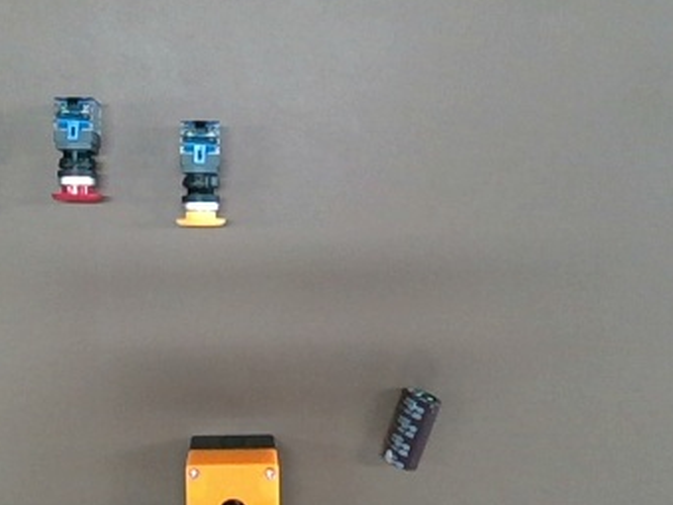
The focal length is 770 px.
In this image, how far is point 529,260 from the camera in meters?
0.653

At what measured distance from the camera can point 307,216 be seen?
2.048ft

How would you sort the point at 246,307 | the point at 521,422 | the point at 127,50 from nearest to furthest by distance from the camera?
the point at 127,50, the point at 246,307, the point at 521,422

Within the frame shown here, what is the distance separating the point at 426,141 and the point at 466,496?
0.305 metres

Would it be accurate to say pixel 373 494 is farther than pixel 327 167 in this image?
Yes

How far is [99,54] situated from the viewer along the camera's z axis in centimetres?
58.4

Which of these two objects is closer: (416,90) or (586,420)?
(416,90)

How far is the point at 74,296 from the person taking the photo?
1.997ft

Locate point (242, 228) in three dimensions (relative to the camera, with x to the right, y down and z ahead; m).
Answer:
(-0.077, -0.019, 0.619)

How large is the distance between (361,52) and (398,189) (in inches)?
4.40

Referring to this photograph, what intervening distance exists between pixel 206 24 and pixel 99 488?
1.302 feet

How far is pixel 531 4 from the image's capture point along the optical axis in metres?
0.623

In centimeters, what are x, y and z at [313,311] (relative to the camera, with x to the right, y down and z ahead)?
(-2.0, 4.9, 63.6)

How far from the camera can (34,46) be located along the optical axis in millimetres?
576

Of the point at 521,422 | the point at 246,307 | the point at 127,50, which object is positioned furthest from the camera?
the point at 521,422

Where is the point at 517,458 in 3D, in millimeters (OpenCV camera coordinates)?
(152, 176, 678)

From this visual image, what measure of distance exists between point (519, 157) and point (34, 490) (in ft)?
1.614

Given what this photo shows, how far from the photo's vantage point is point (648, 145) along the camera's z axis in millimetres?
651

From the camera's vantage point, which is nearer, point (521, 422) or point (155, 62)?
point (155, 62)

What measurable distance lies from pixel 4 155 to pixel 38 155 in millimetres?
27

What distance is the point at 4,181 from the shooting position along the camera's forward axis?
58.8 centimetres

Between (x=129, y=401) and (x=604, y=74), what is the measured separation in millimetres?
465

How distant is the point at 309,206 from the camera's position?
2.044ft
